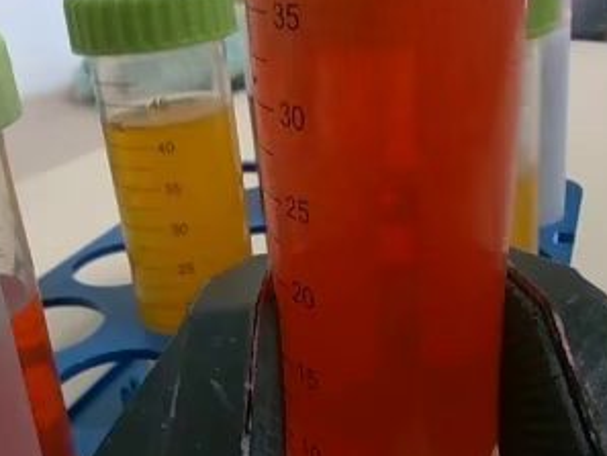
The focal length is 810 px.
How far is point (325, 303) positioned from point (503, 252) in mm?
19

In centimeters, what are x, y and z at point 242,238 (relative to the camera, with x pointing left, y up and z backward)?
(1.4, -0.2, -18.5)

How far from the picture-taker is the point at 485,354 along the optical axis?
0.084 meters

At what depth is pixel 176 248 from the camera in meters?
0.176

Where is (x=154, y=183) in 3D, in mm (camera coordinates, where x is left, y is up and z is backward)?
(31, 9, -170)

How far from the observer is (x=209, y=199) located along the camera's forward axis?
17.5 cm

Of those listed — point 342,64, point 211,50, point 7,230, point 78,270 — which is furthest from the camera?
point 78,270

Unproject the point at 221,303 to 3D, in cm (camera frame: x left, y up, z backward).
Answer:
(0.9, -0.8, -8.7)

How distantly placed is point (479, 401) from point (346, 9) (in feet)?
0.140

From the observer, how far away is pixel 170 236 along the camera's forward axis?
174mm

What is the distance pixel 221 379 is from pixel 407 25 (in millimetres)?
36

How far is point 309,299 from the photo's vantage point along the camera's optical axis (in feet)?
0.274

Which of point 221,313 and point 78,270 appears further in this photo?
point 78,270

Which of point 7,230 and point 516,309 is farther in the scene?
point 7,230

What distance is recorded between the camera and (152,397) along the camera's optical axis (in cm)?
7.2

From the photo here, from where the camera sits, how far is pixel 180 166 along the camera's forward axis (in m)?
0.170

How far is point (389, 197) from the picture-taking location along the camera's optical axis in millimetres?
76

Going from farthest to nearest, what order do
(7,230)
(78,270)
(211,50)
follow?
1. (78,270)
2. (211,50)
3. (7,230)

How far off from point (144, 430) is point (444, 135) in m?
0.037

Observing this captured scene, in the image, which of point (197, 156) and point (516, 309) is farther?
point (197, 156)

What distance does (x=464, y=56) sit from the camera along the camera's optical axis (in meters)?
0.074
